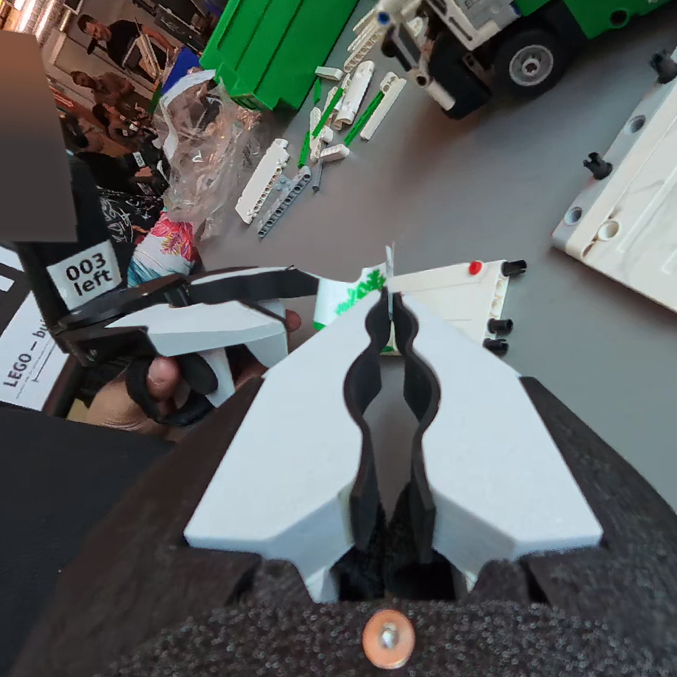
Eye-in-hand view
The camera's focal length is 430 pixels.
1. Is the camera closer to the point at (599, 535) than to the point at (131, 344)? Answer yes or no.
Yes.
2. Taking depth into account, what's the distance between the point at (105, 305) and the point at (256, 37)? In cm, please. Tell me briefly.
36.3cm or so.
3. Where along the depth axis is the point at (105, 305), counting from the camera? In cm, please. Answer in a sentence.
It's about 26.6cm away.
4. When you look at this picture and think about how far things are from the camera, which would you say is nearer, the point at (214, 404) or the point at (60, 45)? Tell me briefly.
the point at (214, 404)
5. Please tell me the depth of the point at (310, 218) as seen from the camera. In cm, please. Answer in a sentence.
It's roughly 36.6cm from the lens.
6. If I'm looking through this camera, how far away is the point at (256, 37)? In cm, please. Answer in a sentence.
Its depth is about 47.0cm.
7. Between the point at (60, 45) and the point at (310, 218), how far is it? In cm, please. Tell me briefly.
679.8cm or so.
